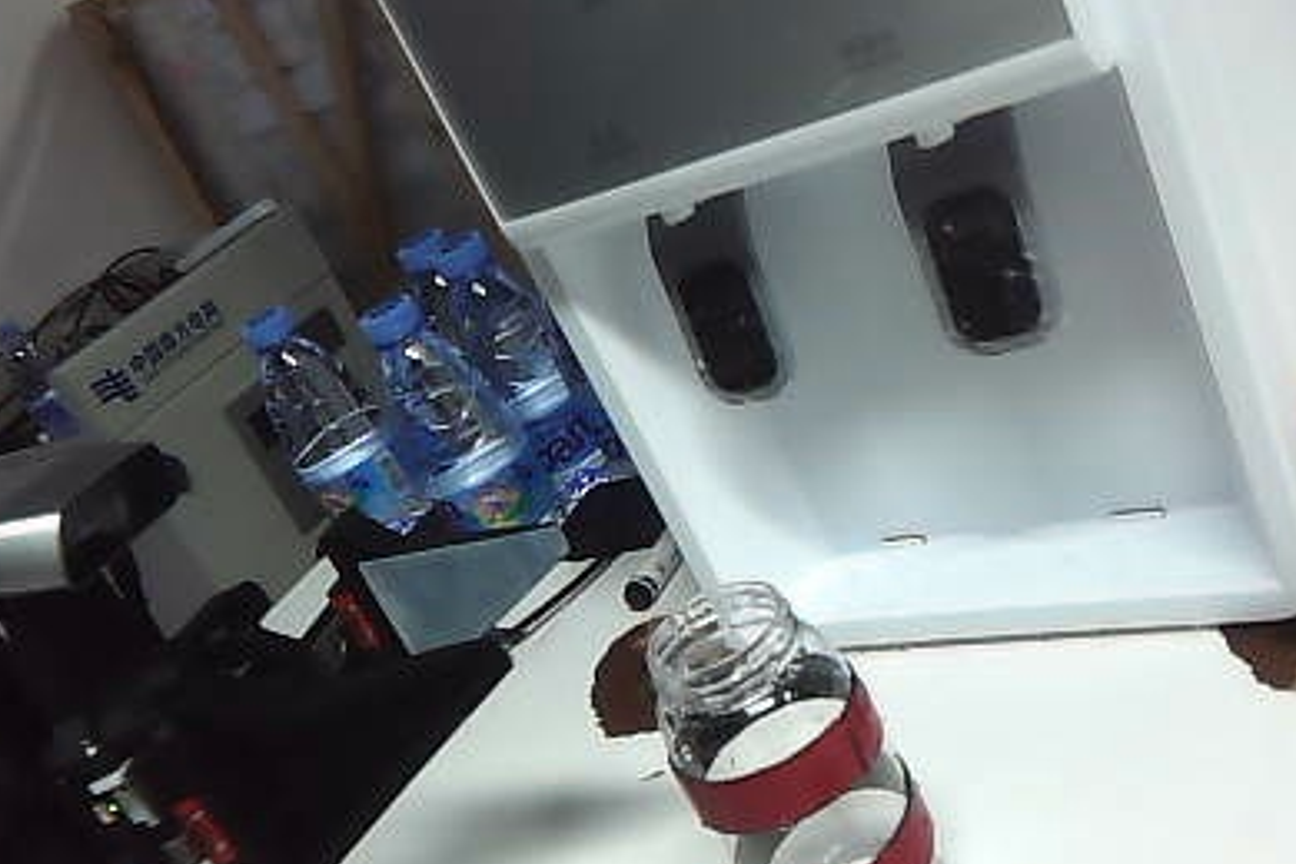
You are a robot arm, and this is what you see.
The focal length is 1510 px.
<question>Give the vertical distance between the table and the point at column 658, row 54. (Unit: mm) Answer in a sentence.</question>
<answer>Measured up from the table, the point at column 658, row 54 is at 255 millimeters.</answer>
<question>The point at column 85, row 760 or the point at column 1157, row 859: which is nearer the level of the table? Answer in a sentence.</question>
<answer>The one that's lower is the point at column 1157, row 859.</answer>
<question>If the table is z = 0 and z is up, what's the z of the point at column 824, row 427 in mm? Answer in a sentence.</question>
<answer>Measured up from the table, the point at column 824, row 427 is at 86 millimeters.</answer>
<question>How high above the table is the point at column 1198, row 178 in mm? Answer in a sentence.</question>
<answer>Relative to the table, the height of the point at column 1198, row 178 is 160 millimeters.</answer>
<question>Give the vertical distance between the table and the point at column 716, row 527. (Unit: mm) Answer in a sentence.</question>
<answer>Relative to the table, the height of the point at column 716, row 527 is 68 millimeters.</answer>
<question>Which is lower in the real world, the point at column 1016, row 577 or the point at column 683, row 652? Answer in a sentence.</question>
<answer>Of the point at column 1016, row 577 and the point at column 683, row 652, the point at column 1016, row 577 is lower.</answer>
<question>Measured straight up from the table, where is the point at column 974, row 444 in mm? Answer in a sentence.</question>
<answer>The point at column 974, row 444 is 65 millimeters above the table.</answer>
